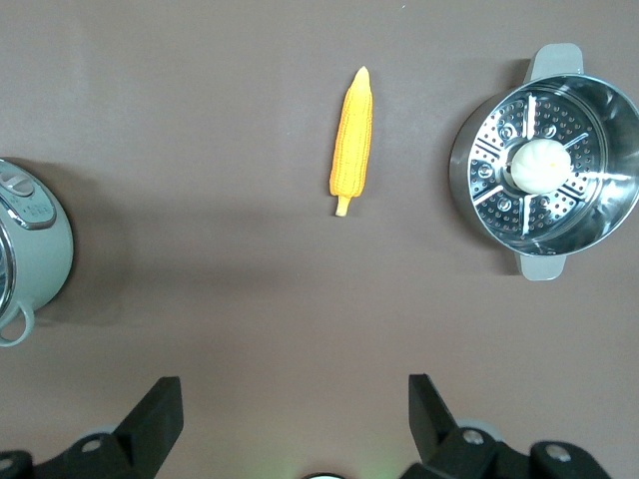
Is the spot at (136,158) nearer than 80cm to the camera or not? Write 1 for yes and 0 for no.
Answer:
1
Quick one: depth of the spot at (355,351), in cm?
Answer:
About 63.7cm from the camera.
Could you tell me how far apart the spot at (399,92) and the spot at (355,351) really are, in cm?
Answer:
Close to 40.9cm.
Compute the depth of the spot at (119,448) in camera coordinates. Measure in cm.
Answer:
That's 10.4cm.
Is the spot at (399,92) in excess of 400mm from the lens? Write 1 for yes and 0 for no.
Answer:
1
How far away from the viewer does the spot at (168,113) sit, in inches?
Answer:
22.1in or so.
